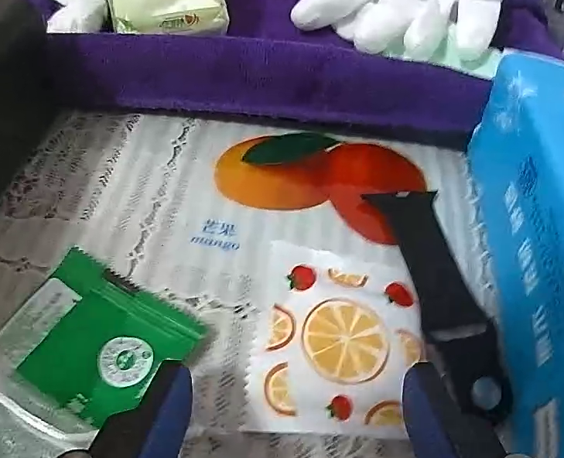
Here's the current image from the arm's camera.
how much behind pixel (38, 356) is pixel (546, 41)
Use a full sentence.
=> The depth gap between pixel (38, 356) and the farther pixel (546, 41) is 0.100 m.
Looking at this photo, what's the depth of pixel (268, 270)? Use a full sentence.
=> The scene depth at pixel (268, 270) is 0.157 m.
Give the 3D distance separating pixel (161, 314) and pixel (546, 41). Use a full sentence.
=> The estimated distance from pixel (546, 41) to pixel (161, 314) is 0.243 m.
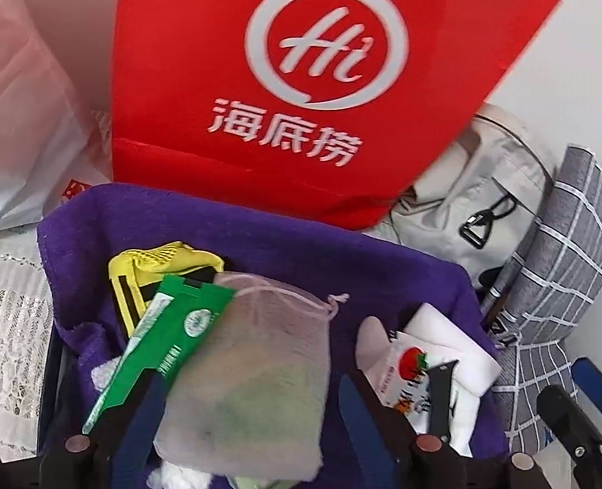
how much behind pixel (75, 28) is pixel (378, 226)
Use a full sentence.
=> The depth gap between pixel (75, 28) and the farther pixel (378, 226) is 0.160 m.
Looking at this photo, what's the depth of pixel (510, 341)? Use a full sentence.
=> The scene depth at pixel (510, 341) is 0.274 m.
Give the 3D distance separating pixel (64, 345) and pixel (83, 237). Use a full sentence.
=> The estimated distance from pixel (83, 237) to pixel (64, 345) is 0.065 m.
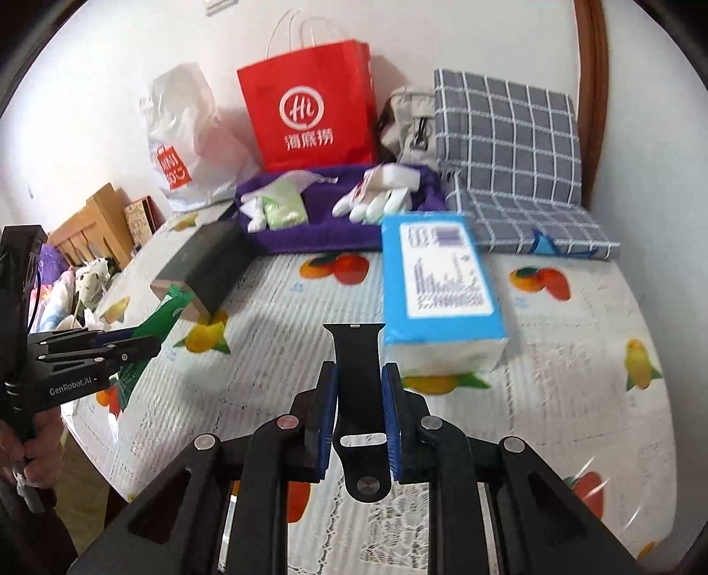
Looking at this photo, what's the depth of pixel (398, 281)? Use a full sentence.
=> The scene depth at pixel (398, 281) is 0.212 m.
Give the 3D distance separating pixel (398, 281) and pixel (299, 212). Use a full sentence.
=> The estimated distance from pixel (299, 212) to pixel (398, 281) is 0.218 m.
